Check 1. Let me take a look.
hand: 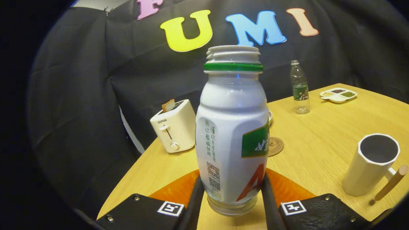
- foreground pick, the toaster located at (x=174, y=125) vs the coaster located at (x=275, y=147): coaster
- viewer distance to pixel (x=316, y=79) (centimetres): 69.1
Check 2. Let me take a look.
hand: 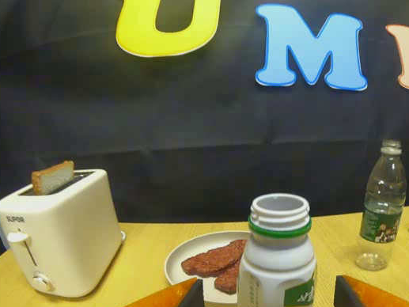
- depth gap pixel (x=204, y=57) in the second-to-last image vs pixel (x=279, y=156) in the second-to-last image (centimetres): 42.4
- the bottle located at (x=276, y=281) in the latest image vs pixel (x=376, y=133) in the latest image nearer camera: bottle located at (x=276, y=281) in the latest image
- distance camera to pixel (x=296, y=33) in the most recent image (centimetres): 58.9
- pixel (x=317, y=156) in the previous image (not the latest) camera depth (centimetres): 23.1
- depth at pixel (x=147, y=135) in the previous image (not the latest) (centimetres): 88.4
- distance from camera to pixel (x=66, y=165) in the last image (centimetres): 41.3
